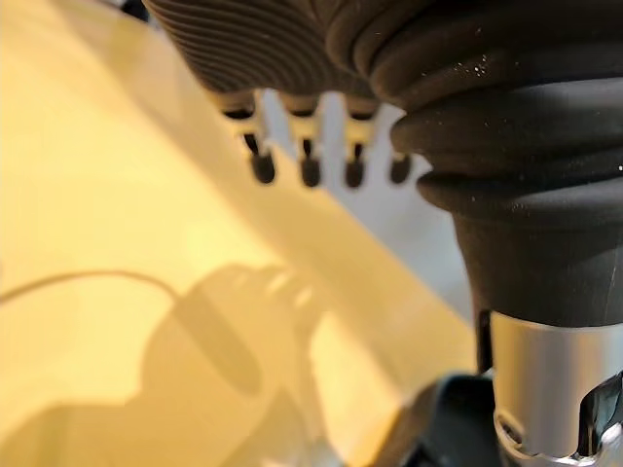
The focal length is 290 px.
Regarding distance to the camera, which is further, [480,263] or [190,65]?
[190,65]

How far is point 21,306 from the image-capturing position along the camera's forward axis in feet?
0.35

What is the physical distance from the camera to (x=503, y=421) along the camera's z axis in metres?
0.07

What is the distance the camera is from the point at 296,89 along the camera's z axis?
0.09 m

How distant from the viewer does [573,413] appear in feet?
0.21

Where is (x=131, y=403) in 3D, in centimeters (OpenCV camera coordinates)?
(-6.6, 5.7, 10.4)

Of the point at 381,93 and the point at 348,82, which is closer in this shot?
the point at 381,93

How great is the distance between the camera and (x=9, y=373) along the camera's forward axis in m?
0.09

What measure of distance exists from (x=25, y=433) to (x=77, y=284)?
0.185 ft

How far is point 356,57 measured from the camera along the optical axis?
0.06 meters

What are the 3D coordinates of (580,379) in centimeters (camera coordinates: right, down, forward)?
(5.4, 2.8, 6.0)

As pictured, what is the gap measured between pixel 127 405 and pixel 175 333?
32mm

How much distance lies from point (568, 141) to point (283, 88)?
0.07 m

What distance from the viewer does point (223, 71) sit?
88mm

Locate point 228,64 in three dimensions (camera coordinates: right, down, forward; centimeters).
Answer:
(-2.6, -5.1, 8.5)

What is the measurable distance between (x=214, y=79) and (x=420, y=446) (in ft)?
0.55

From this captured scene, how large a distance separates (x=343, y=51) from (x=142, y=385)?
12.7 cm

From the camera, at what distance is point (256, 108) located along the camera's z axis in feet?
0.36

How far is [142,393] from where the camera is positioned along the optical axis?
0.11 metres

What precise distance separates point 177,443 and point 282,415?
0.04 metres

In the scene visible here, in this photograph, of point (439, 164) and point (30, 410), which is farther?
point (30, 410)
